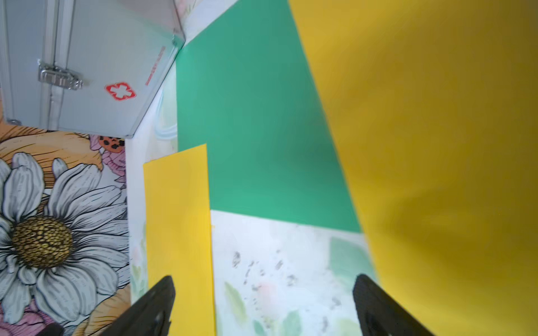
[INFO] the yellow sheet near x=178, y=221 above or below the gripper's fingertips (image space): above
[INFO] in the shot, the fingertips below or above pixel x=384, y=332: above
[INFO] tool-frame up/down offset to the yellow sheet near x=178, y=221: down 9.4 cm
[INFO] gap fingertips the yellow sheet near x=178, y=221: 22.6 cm
